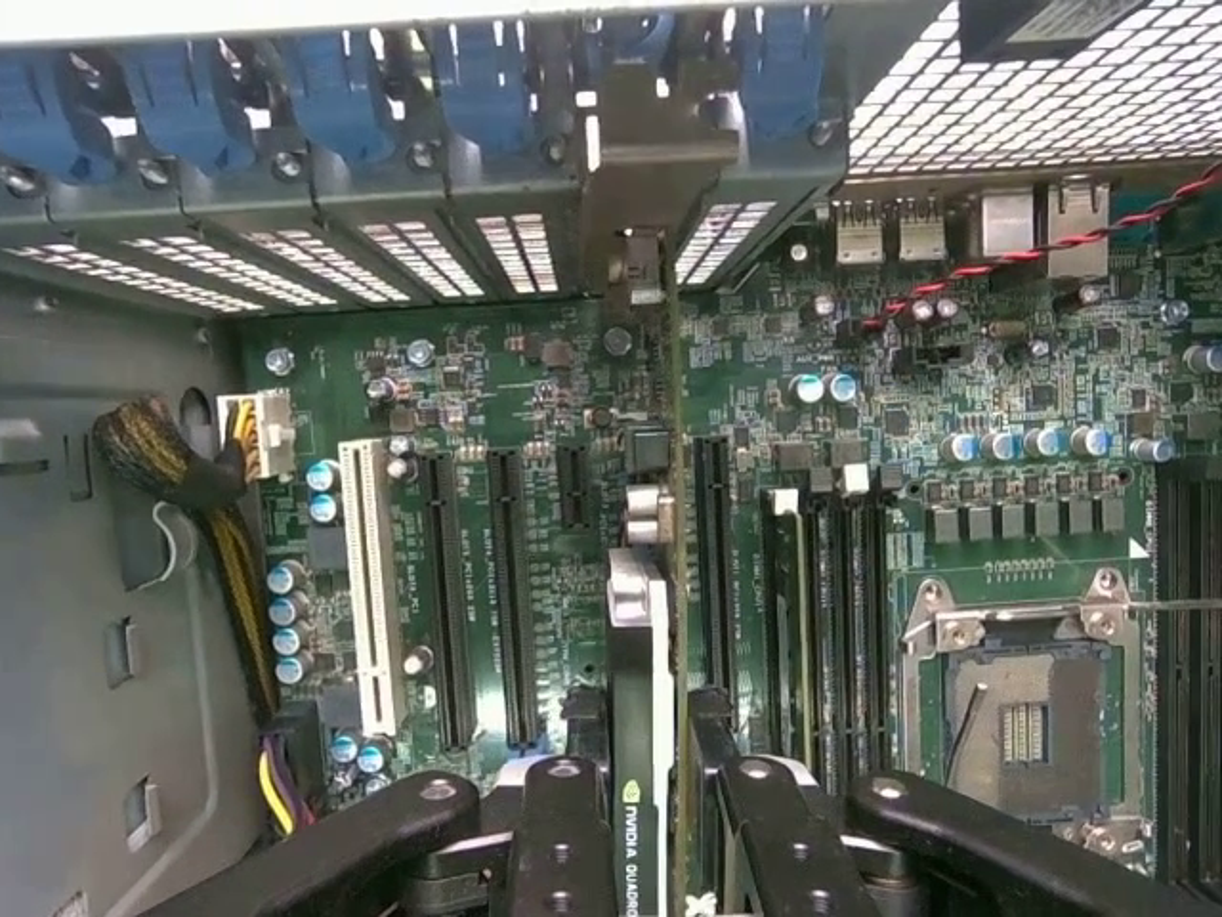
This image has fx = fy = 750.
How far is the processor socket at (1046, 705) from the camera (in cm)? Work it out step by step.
True span ≈ 7.7 cm
Edge pixels: (902, 707), (1140, 704)
Span in pixels = √((1140 - 902)² + (707 - 704)²) = 238 px
Depth = focal length · true span / span in pixels = 750 · 7.7 / 238 = 24.3 cm
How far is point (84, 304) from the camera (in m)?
0.163
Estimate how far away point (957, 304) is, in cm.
22.5
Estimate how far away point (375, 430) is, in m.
0.225
